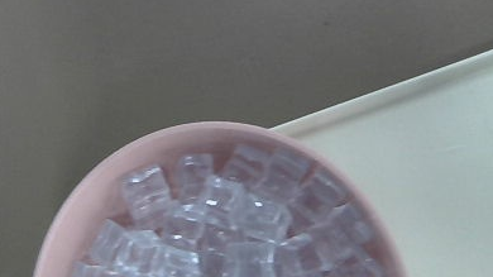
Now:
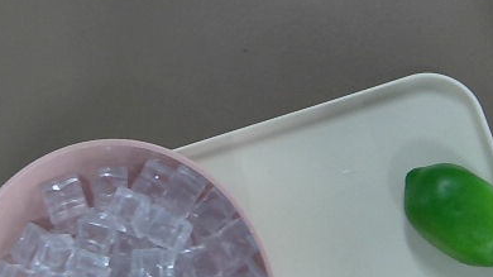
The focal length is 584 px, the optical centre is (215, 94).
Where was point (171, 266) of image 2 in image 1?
[270, 260]
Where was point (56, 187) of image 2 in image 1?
[136, 180]
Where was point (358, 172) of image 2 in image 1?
[462, 149]
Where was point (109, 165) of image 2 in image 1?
[192, 152]
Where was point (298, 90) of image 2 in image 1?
[389, 63]
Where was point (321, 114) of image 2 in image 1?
[417, 88]
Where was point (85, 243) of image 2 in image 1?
[171, 239]
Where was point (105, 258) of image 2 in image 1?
[194, 255]
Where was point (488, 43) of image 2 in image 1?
out of view
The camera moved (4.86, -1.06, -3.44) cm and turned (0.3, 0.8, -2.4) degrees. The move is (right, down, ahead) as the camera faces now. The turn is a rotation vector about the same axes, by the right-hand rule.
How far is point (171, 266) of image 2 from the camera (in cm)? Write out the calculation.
In image 1: (270, 260)
Lens distortion: small
Without the rotation = (270, 260) rotated by (-0.3, -0.8, 2.4) degrees = (255, 265)
Disparity in x = 255 - 171 = 84 px
Pixels from centre = 255 - 215 = 40 px
Depth = (focal length * move right - pixels from centre * move ahead) / disparity = (584 * 4.86 - 40 * (-3.44)) / 84 = (2838.24 - (-137.6)) / 84 = 2975.84 / 84 = 35.4 cm
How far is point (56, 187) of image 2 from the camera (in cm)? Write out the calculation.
In image 1: (136, 180)
Lens distortion: small
Without the rotation = (136, 180) rotated by (-0.3, -0.8, 2.4) degrees = (124, 180)
Disparity in x = 124 - 56 = 68 px
Pixels from centre = 124 - 215 = -91 px
Depth = (focal length * move right - pixels from centre * move ahead) / disparity = (584 * 4.86 - (-91) * (-3.44)) / 68 = (2838.24 - 313.04) / 68 = 2525.2 / 68 = 37.1 cm
